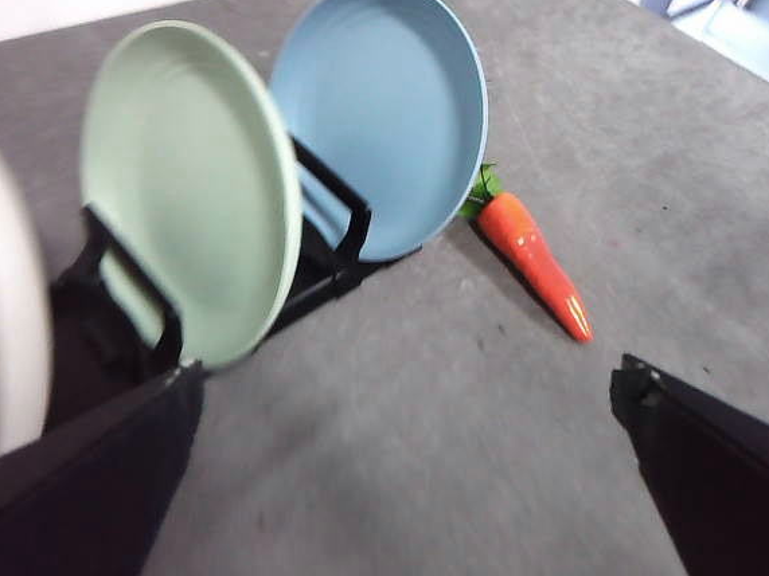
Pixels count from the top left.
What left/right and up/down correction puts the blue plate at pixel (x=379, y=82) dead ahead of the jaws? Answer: left: 2.4 cm, then up: 3.3 cm
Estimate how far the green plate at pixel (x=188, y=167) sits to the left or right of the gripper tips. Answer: left: 14.1 cm
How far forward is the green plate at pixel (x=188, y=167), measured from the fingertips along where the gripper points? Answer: 26.7 cm
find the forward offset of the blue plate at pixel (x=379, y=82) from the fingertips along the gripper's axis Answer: 35.8 cm
